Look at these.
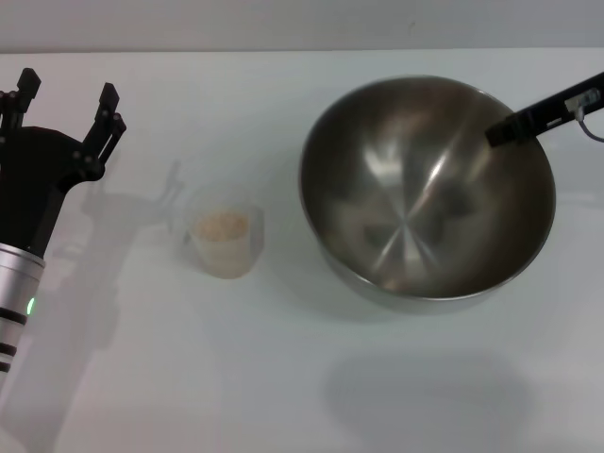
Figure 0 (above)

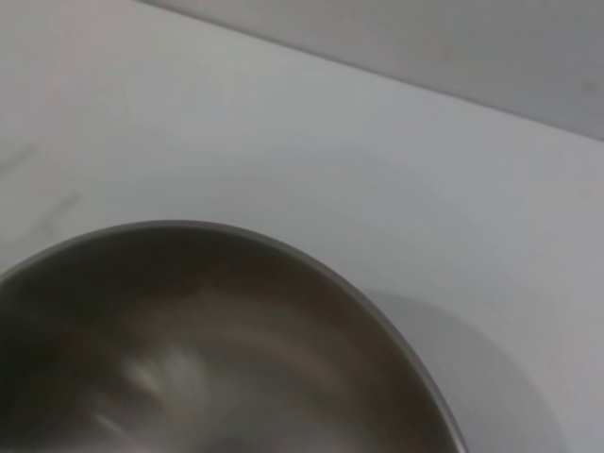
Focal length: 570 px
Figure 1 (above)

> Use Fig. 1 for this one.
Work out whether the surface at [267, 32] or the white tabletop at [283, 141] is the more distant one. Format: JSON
{"estimate": "surface at [267, 32]"}
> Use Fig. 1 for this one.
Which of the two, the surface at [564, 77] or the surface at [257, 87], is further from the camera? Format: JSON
{"estimate": "surface at [257, 87]"}
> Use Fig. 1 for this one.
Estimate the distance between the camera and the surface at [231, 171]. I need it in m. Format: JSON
{"estimate_m": 0.390}
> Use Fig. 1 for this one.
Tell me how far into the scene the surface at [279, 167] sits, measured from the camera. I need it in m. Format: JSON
{"estimate_m": 0.384}
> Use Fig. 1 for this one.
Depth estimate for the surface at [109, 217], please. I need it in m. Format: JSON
{"estimate_m": 0.388}
